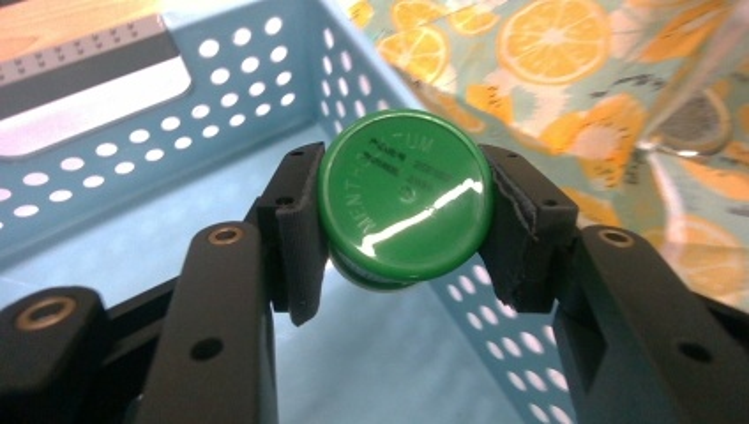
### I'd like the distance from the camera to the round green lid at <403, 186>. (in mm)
about 83 millimetres

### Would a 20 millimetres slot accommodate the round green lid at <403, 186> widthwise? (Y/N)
N

